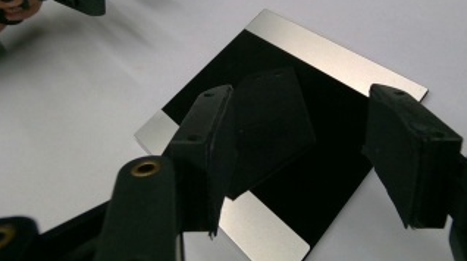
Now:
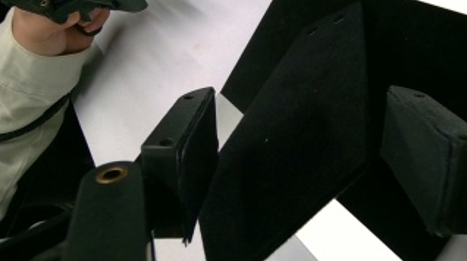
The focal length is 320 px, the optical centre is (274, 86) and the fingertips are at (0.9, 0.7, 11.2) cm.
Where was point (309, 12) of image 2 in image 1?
[252, 65]
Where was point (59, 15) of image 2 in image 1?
out of view
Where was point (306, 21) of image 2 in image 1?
[250, 70]
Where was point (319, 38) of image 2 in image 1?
[264, 83]
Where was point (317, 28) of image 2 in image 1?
[261, 76]
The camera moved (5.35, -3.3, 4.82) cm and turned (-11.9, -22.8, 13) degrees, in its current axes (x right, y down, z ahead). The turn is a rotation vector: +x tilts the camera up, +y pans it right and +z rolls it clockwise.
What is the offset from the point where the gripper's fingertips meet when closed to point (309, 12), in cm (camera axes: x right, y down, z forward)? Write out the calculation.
In image 1: (252, 65)
Lens distortion: small
Corrected for the turn = (252, 65) rotated by (11.9, 22.8, -13) degrees = (371, -16)
Parallax in x = 371 − 309 = 62 px
Pixels from centre = 371 − 274 = 97 px
Depth = (focal length × move right − pixels from centre × move ahead) / parallax = (320 × 5.35 − 97 × 4.82) / 62 = (1712 − 467.54) / 62 = 1244.46 / 62 = 20.1 cm
Right of the camera = (x − centre x) × depth / focal length = (309 − 274) × 20.1 / 320 = 2.2 cm
Down from the camera = (y − centre y) × depth / focal length = (12 − 86) × 20.1 / 320 = -4.6 cm
Offset = (right, down, depth) − fingertips = (2.2, -4.6, 20.1) − (0.9, 0.7, 11.2) = (1.3, -5.3, 8.9) cm
Between the fingers? no
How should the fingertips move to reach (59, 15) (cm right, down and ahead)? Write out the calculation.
In image 1: out of view, so can't triangulate
Estimated depth ≈ 24.2 cm
Right of the camera = (x − centre x) × depth / focal length = (59 − 274) × 24.2 / 320 = -16.3 cm
Down from the camera = (y − centre y) × depth / focal length = (15 − 86) × 24.2 / 320 = -5.4 cm
Offset = (right, down, depth) − fingertips = (-16.3, -5.4, 24.2) − (0.9, 0.7, 11.2) = (-17.2, -6.1, 13.0) cm
Between the fingers? no
